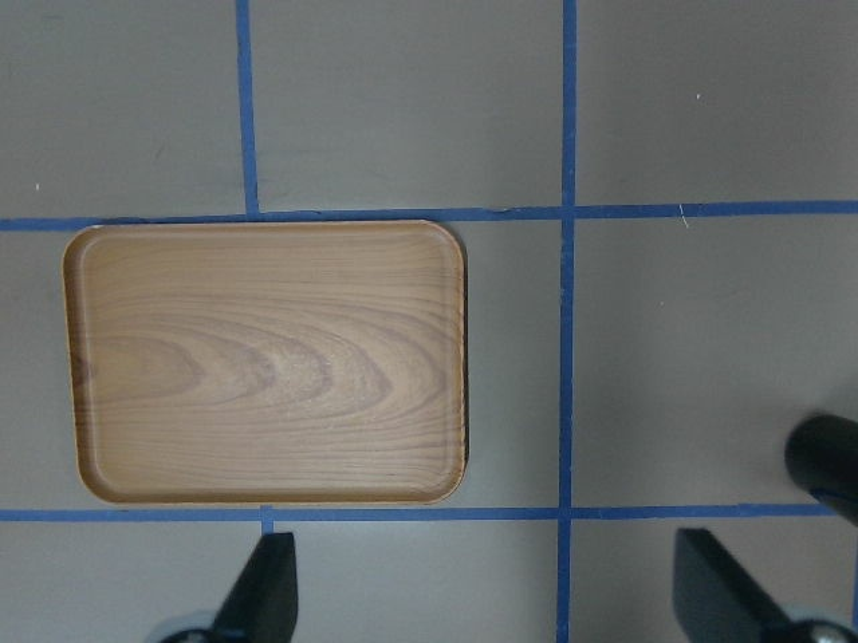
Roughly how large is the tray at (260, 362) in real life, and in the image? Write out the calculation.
Actual span ~ 31.6 cm
Edge pixels: (71, 365), (464, 361)
Span in the image = sqrt((464 - 71)**2 + (365 - 361)**2) = 393 px
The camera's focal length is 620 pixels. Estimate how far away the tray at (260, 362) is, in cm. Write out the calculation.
Depth = focal length * actual span / span in the image = 620 * 31.6 / 393 = 49.9 cm
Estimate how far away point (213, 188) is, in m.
0.480
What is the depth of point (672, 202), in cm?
47.5
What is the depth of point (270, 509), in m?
0.510
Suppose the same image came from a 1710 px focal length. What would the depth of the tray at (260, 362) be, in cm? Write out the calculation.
Depth = focal length * actual span / span in the image = 1710 * 31.6 / 393 = 137.5 cm
